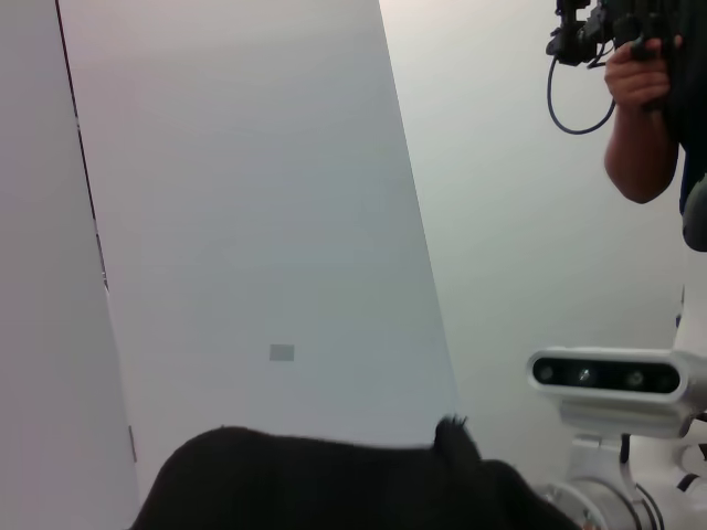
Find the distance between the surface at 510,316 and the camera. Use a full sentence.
Relative to the camera, the surface at 510,316 sits at a depth of 1.7 m.

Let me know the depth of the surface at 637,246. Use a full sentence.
The surface at 637,246 appears at a camera distance of 1.7 m.

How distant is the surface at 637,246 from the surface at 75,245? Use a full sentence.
The estimated distance from the surface at 637,246 to the surface at 75,245 is 1.4 m.

